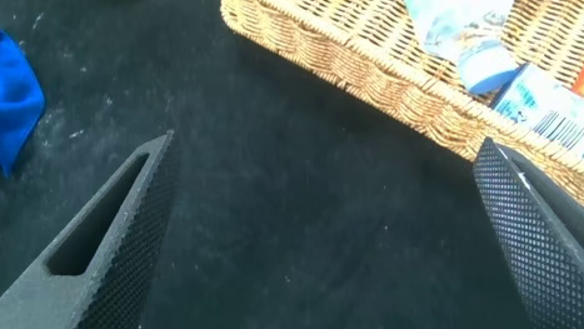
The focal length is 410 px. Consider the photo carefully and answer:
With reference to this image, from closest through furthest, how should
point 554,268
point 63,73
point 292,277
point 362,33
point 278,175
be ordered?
point 554,268, point 292,277, point 278,175, point 362,33, point 63,73

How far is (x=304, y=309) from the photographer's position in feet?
0.884

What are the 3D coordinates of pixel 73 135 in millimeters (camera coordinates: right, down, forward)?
(-175, -23, 325)

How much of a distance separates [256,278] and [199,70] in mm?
171

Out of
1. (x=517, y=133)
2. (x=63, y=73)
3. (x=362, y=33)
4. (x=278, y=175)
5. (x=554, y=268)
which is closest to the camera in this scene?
(x=554, y=268)

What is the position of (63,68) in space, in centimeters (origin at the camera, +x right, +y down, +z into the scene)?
(-19.3, -8.1, 34.4)

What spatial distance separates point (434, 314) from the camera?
261 mm

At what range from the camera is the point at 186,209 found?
0.298 meters

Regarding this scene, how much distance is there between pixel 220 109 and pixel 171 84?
4.8cm

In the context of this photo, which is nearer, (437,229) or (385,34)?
(437,229)

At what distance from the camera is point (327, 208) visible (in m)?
0.289

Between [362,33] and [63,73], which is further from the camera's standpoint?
[63,73]

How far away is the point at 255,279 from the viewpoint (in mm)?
279

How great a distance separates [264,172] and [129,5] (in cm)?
19.8

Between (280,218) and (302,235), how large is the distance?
20 millimetres

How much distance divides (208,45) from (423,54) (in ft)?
0.567

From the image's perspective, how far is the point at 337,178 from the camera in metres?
0.295

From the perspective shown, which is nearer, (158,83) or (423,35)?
(423,35)

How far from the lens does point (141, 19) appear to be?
0.352m

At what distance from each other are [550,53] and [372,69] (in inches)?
6.02

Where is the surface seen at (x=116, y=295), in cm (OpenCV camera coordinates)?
(-3.5, 2.6, 8.1)

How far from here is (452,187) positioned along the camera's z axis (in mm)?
285

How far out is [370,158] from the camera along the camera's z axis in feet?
0.975
